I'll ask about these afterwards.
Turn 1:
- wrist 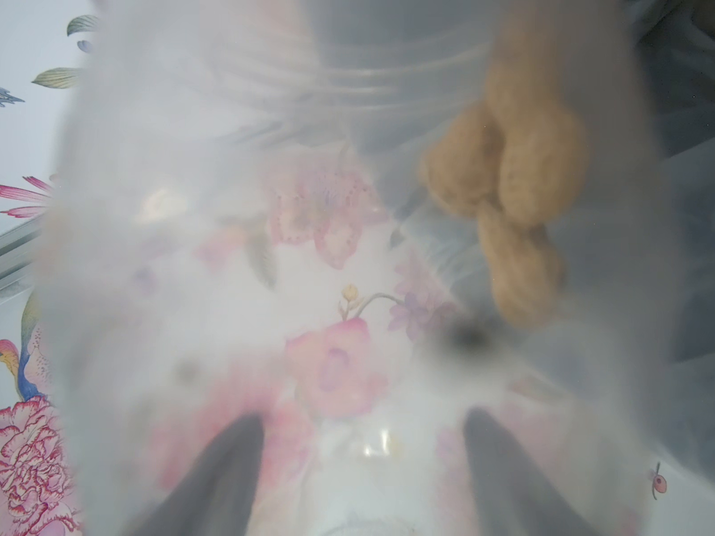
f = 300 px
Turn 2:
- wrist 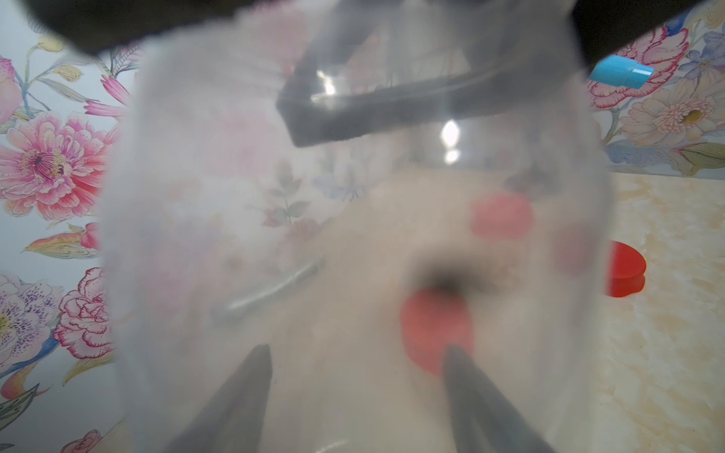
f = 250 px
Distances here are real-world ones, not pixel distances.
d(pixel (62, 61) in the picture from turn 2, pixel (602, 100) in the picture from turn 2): 84 cm
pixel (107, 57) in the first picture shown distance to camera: 21 cm
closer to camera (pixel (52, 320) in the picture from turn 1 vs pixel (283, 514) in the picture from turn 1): pixel (283, 514) in the picture from turn 1
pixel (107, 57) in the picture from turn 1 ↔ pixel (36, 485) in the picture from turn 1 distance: 38 cm
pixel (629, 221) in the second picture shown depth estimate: 39 cm
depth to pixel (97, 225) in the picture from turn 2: 35 cm
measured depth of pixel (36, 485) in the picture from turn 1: 31 cm
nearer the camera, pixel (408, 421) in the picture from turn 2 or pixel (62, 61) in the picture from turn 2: pixel (408, 421) in the picture from turn 2
